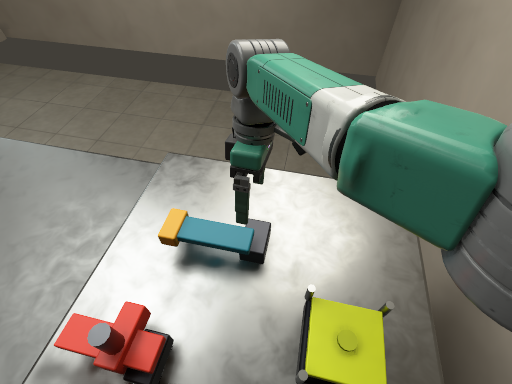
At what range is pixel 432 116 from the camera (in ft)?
0.59

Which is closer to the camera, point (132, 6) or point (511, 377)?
point (511, 377)

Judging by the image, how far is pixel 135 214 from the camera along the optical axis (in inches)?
31.81

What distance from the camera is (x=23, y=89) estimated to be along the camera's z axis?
2.92m

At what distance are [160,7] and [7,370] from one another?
3.45 meters

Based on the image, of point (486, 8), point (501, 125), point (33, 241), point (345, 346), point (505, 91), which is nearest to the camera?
point (501, 125)

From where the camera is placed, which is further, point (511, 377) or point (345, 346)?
point (511, 377)

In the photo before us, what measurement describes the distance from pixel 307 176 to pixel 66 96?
9.744 feet

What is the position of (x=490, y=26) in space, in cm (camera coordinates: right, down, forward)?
(91.1, -64.3, 109.9)

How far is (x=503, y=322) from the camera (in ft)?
0.49

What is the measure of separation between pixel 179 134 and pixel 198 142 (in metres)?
0.21

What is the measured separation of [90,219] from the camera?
869mm

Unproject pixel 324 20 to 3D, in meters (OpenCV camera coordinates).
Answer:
(0.681, -1.705, 2.812)

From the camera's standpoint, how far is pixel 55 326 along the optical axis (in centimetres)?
67.1

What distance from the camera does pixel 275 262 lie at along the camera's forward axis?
713 mm

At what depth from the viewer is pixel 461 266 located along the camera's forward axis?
0.545 ft

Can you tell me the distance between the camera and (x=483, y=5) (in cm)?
117.4

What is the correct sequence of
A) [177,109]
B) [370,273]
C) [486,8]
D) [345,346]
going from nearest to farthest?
[345,346] < [370,273] < [486,8] < [177,109]

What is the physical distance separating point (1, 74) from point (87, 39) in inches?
40.14

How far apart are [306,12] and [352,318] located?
3036 mm

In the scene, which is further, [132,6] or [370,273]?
[132,6]

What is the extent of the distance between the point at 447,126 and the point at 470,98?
1.29m

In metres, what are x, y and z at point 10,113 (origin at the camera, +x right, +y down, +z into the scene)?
(-2.298, -0.735, 2.647)
